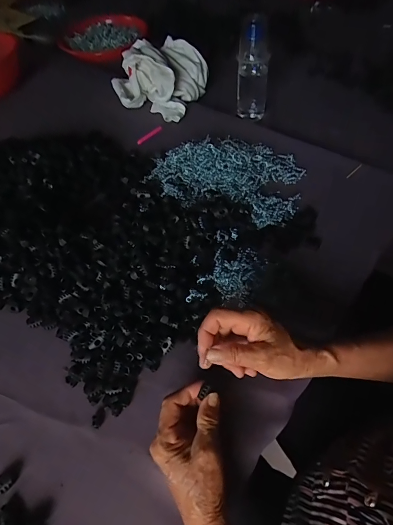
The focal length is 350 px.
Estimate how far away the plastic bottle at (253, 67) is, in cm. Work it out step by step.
Edges: (257, 13), (248, 119)
Real span ≈ 20.9 cm
Span in the image = sqrt((257 - 248)^2 + (119 - 13)^2) = 106 px
Depth = focal length * real span / span in the image = 350 * 20.9 / 106 = 69.0 cm
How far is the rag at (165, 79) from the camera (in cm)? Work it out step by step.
Edges: (111, 80), (207, 80)
Real span ≈ 21.1 cm
Span in the image = 207 - 111 = 96 px
Depth = focal length * real span / span in the image = 350 * 21.1 / 96 = 76.9 cm
